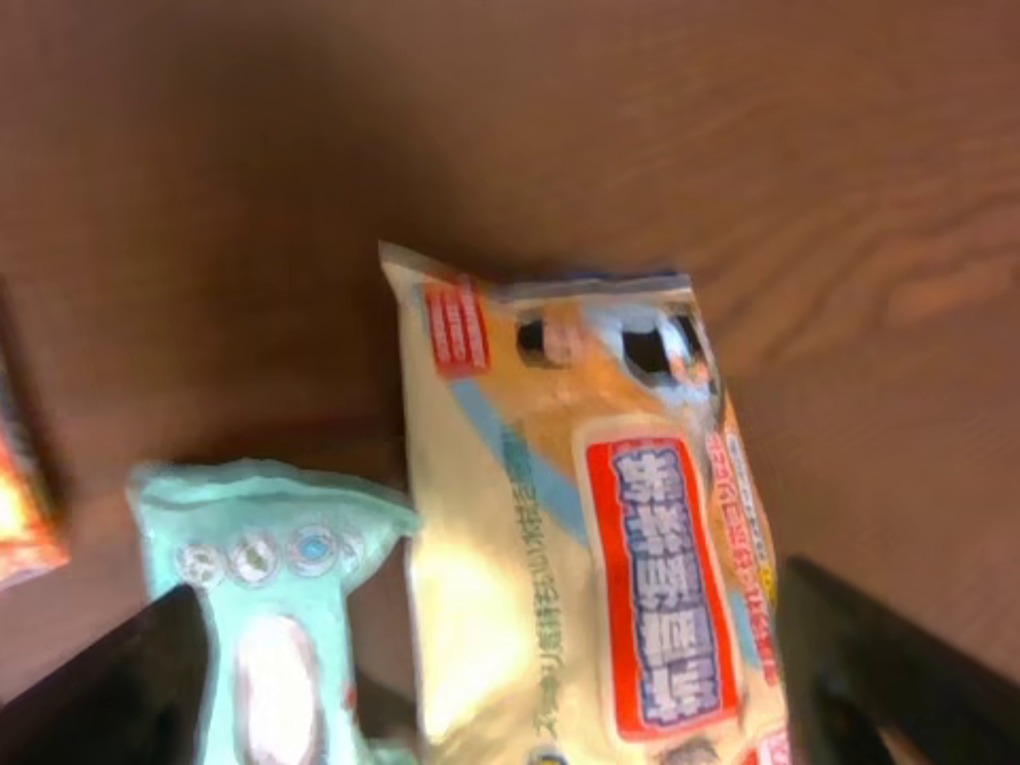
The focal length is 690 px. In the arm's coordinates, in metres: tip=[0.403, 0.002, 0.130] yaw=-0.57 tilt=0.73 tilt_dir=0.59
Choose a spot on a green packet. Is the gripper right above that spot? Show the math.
Green packet: pixel (275, 534)
Going straight down, the gripper lands at: (350, 587)
Gap right in the image: about -0.021 m
Gap up in the image: about 0.014 m
Image right, in the arm's axes = (cos(yaw), sin(yaw)) = (cos(-0.57), sin(-0.57)) = (0.842, -0.540)
Image up, in the arm's axes = (-sin(yaw), cos(yaw)) = (0.540, 0.842)
Move = gap right * image right + gap up * image up = -0.021 * (0.842, -0.540) + 0.014 * (0.540, 0.842) = (-0.010, 0.023) m
New position = tip + move = (0.403, 0.002) + (-0.010, 0.023) = (0.393, 0.025) m
Distance to move = sqrt((-0.010)^2 + 0.023^2) = 0.025 m
Lined up (within 0.02 m)? 0.025 >= 0.02, so no
